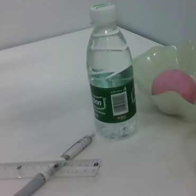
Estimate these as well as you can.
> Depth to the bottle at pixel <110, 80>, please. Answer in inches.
15.7 in
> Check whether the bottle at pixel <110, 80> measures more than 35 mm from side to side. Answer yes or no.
Yes
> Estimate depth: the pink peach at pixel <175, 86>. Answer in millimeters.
454 mm
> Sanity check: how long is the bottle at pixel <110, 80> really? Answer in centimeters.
18.2 cm
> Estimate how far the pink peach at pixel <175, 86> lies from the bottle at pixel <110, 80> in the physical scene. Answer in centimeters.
10.6 cm
